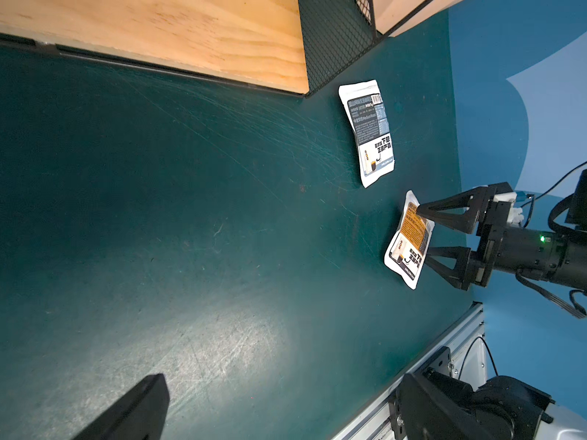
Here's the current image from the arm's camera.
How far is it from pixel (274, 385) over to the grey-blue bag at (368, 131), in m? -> The real-world distance between pixel (274, 385) and the grey-blue bag at (368, 131) is approximately 0.310 m.
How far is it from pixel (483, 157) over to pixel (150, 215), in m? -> The real-world distance between pixel (483, 157) and pixel (150, 215) is approximately 0.625 m.
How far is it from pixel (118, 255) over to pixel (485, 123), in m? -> The real-world distance between pixel (118, 255) and pixel (485, 123) is approximately 0.658 m.
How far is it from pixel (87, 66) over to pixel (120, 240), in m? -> The real-world distance between pixel (87, 66) and pixel (120, 240) is approximately 0.114 m.
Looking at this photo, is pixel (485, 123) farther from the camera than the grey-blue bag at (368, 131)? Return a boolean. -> True
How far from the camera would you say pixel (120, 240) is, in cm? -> Relative to the camera, pixel (120, 240) sits at a depth of 17.4 cm.
